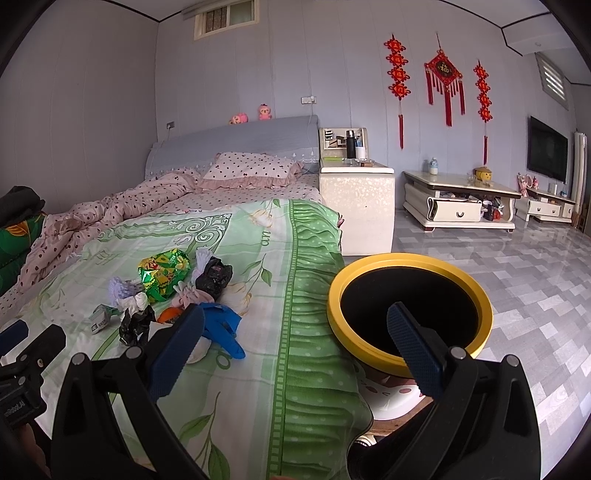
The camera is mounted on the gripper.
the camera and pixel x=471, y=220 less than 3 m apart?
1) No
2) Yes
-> 2) Yes
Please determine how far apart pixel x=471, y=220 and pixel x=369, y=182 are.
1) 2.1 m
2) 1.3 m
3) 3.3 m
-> 2) 1.3 m
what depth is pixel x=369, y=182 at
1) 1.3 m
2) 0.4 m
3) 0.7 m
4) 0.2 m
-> 1) 1.3 m
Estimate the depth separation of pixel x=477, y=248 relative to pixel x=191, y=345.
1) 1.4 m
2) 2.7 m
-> 1) 1.4 m
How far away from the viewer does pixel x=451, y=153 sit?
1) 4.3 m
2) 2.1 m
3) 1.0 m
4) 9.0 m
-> 2) 2.1 m
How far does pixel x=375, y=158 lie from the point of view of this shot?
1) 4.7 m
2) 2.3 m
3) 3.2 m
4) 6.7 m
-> 2) 2.3 m
